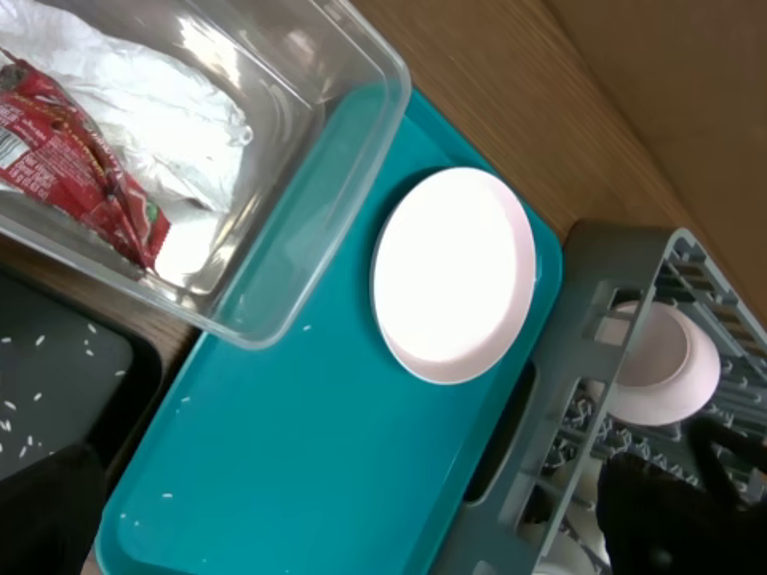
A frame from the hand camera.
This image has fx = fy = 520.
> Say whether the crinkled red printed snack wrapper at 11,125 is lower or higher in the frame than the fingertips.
higher
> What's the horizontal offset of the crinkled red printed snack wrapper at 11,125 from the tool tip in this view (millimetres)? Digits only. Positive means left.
+160
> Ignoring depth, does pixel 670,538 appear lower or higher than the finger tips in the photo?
lower
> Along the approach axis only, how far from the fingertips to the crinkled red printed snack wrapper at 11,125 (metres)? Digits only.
0.18
